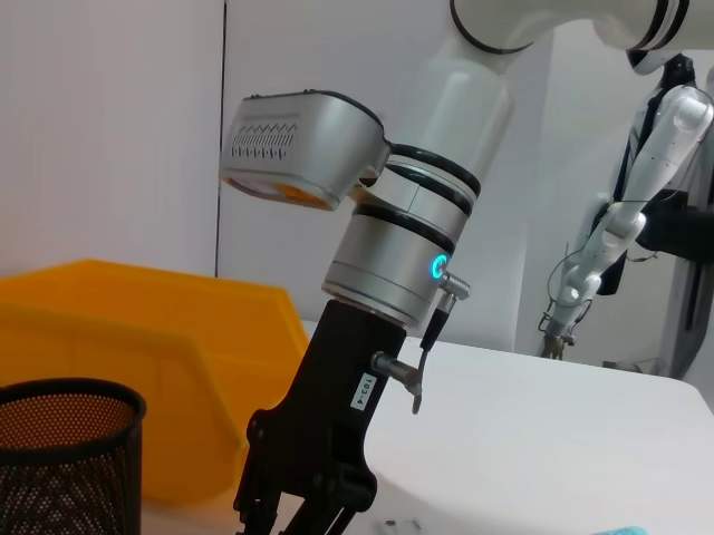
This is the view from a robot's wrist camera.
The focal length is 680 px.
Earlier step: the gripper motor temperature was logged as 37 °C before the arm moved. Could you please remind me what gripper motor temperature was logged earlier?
37 °C
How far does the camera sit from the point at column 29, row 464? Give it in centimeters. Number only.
28.4
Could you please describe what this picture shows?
A robot arm with a dark gripper reaches down over a table beside a plastic bin and a mesh cup, with another robot arm in the background.
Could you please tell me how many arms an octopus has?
An octopus has eight arms.
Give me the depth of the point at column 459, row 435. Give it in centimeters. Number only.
57.1
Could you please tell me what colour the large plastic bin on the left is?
It is a yellow-orange colour.
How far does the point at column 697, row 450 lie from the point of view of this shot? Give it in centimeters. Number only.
57.6
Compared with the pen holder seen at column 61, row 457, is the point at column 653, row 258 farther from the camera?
yep
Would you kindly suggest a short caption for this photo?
A robot arm at work over a tabletop.
